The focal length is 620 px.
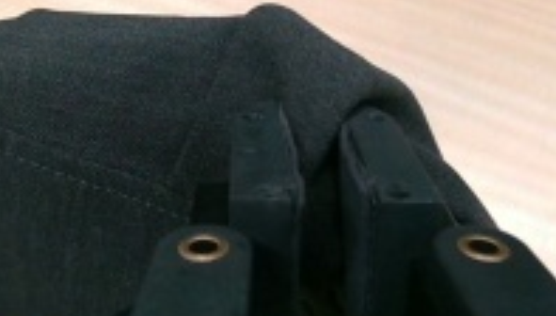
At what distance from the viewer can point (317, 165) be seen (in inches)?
4.33

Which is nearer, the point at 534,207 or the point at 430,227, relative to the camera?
the point at 430,227

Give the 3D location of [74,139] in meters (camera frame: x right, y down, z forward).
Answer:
(-0.054, -0.005, 0.161)

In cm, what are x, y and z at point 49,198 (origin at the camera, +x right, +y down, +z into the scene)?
(-6.2, 1.1, 16.5)

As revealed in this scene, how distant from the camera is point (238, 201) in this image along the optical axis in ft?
0.26

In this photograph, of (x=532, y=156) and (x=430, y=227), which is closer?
(x=430, y=227)

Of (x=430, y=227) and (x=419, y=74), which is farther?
(x=419, y=74)

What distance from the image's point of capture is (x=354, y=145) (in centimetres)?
9.8

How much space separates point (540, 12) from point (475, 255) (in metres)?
0.26

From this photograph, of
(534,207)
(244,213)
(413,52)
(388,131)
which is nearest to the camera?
(244,213)

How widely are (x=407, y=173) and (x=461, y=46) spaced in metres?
0.21

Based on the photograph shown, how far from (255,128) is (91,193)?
73 mm

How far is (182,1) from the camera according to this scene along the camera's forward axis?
0.29 meters

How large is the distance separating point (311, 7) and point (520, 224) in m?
0.14

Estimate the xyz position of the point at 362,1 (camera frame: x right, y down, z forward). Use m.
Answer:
(0.041, -0.076, 0.295)

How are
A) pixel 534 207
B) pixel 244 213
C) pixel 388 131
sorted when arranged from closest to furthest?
pixel 244 213
pixel 388 131
pixel 534 207

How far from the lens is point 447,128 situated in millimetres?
262

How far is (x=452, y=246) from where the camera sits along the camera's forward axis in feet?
0.24

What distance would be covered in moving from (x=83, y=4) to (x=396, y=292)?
256mm

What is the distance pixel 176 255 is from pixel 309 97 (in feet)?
0.21

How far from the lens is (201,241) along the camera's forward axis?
2.89 inches

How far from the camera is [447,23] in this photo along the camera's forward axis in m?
0.29

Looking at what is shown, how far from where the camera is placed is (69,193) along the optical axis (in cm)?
16.2
